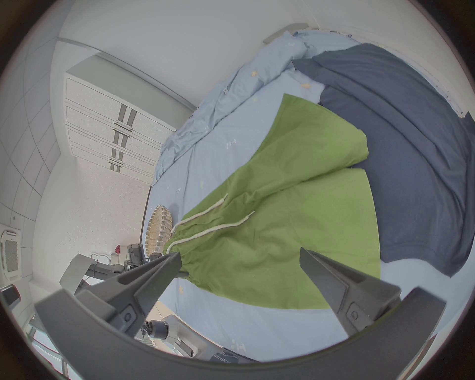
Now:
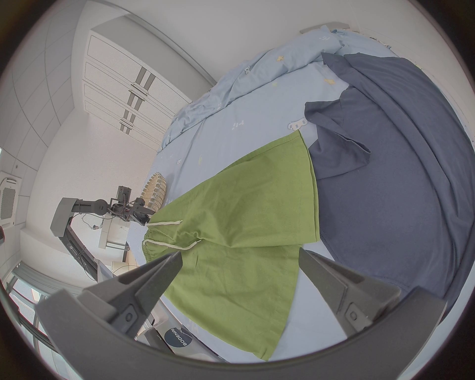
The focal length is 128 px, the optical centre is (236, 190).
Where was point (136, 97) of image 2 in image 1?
[121, 135]
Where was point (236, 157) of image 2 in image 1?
hidden
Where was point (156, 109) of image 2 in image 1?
[143, 144]
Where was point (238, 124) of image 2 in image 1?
[231, 143]
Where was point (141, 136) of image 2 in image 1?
[133, 172]
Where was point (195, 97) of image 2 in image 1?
[179, 125]
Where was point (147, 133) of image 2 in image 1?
[138, 168]
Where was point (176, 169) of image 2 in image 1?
[178, 198]
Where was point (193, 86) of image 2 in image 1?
[175, 115]
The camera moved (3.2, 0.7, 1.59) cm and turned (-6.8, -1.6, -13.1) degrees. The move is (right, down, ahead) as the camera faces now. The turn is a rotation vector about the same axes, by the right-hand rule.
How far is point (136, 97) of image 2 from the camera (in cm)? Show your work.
Same point in image 1: (121, 135)
Lens distortion: too large to triangulate
Estimated depth ≈ 104.7 cm
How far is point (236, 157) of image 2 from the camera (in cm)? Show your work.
Same point in image 1: hidden, so can't triangulate
Estimated depth ≈ 36.1 cm
